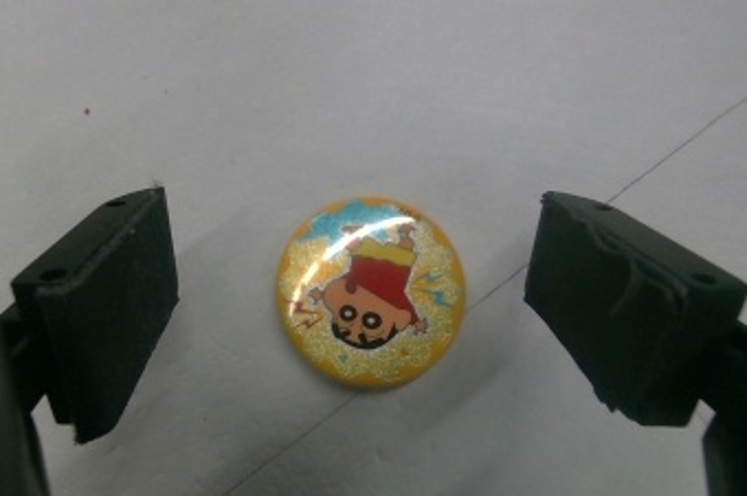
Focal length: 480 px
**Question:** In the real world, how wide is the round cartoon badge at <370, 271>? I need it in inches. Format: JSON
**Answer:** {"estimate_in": 1.7}

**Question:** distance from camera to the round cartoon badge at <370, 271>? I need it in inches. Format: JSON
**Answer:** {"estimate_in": 4.2}

